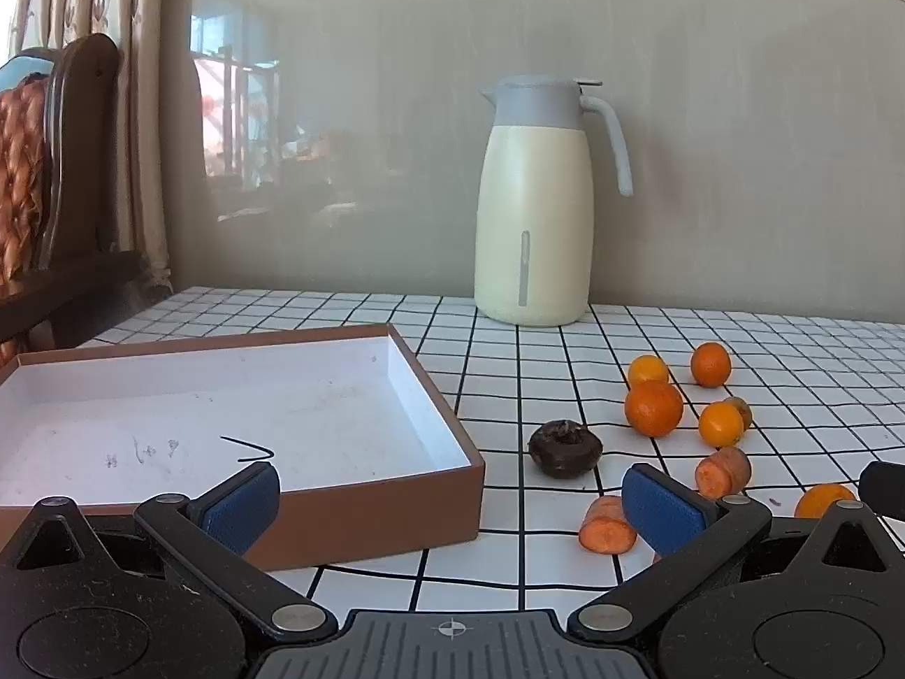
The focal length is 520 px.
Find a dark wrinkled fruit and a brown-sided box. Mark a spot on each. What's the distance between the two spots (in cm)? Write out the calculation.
Dark wrinkled fruit: at (563, 446), depth ~ 29.3 cm
Brown-sided box: at (194, 396), depth ~ 37.2 cm
Difference in the image plane ~ 26.6 cm
Depth difference = 37.2 - 29.3 = 7.9 cm
Total distance = sqrt(difference in the image plane**2 + depth difference**2) = sqrt(26.6**2 + 7.9**2) = 27.7 cm
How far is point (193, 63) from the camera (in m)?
0.621
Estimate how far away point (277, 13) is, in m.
0.590
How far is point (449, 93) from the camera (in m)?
0.610
